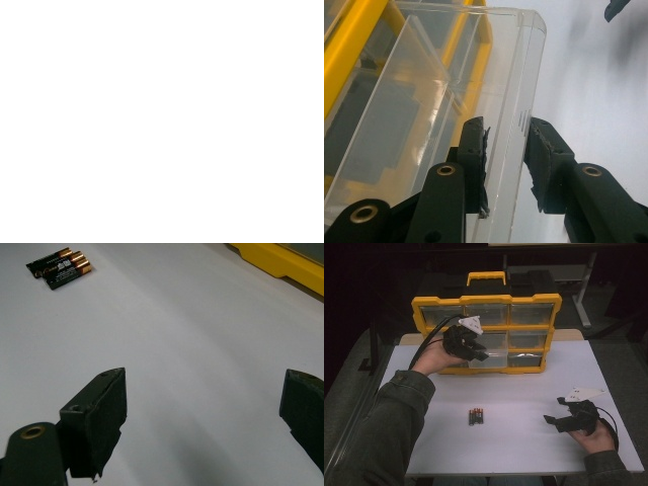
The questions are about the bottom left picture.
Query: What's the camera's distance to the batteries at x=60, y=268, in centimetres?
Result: 24.2 centimetres
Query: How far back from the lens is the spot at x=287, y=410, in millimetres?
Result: 87 millimetres
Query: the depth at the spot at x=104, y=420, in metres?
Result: 0.074 metres
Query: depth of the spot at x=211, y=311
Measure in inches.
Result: 8.1 inches
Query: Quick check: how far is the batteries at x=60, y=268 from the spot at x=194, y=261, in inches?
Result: 5.8 inches
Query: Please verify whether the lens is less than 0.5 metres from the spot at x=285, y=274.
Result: Yes
